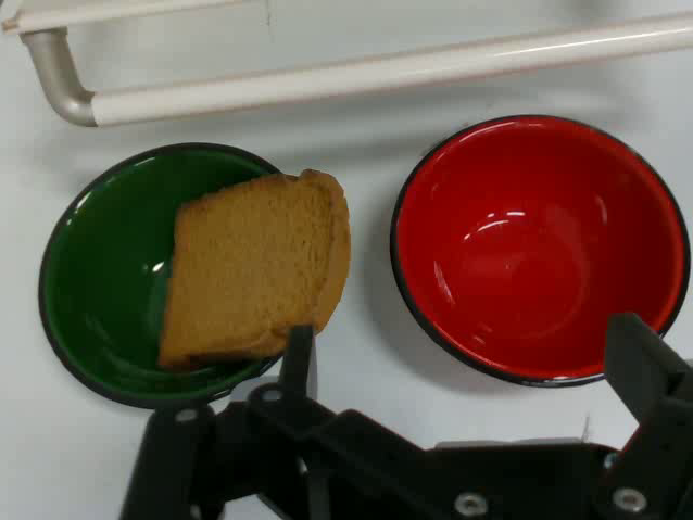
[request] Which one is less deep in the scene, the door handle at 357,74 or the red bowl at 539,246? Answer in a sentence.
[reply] In the depth comparison of the door handle at 357,74 and the red bowl at 539,246, the closer one is the door handle.
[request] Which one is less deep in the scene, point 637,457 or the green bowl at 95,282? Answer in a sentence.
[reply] In the depth comparison of point 637,457 and the green bowl at 95,282, the closer one is point 637,457.
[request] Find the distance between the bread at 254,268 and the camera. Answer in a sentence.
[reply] In this image, the depth of the bread at 254,268 is roughly 33.8 cm.
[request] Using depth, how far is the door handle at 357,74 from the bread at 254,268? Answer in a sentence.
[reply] The door handle at 357,74 and the bread at 254,268 sit about 11.0 cm from each other.
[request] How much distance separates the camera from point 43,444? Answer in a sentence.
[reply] The estimated depth of point 43,444 from the camera is 37.5 cm.
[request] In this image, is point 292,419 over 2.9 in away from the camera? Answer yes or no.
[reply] yes
